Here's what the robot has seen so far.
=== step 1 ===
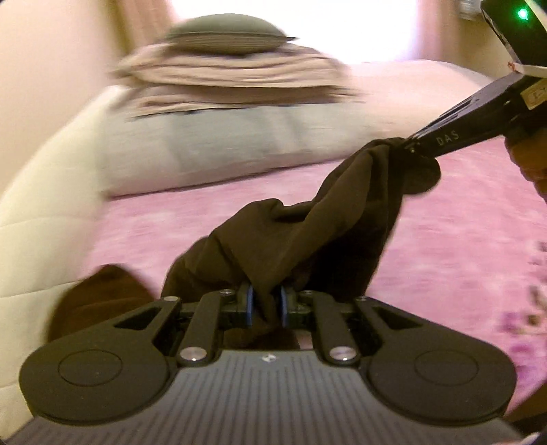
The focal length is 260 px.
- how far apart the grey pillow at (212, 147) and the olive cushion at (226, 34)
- 38.0 cm
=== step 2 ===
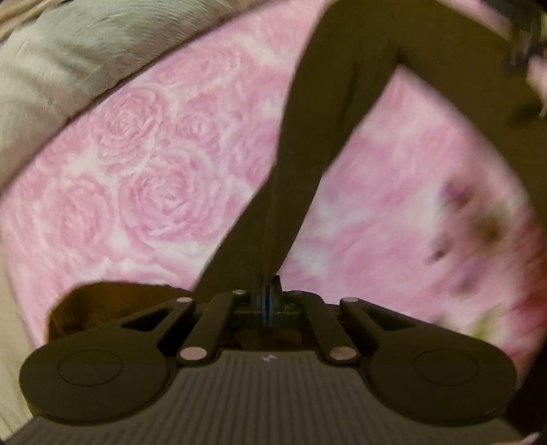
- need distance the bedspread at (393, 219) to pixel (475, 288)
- 14.5 cm
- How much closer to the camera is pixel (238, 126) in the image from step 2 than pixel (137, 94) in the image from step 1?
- 35.3 cm
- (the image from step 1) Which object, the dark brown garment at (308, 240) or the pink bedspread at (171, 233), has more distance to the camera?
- the pink bedspread
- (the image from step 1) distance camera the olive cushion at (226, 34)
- 62.1 cm
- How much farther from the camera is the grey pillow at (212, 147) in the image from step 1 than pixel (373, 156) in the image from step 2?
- 35.6 cm
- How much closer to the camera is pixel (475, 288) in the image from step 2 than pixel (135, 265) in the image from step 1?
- 28.7 cm
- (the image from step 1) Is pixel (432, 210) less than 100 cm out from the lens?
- yes
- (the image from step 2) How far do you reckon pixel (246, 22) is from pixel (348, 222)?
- 39.5 cm
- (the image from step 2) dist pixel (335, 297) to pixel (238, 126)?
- 22.5 cm
